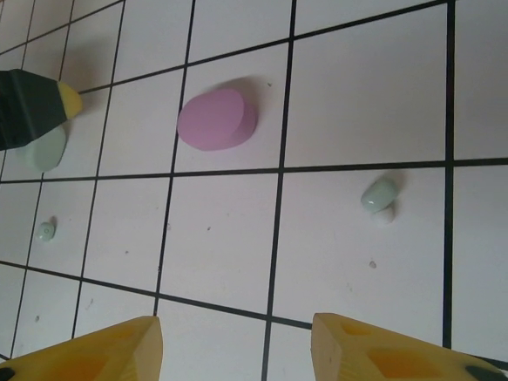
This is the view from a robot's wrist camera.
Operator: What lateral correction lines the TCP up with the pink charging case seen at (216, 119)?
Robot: left by 0.5 in
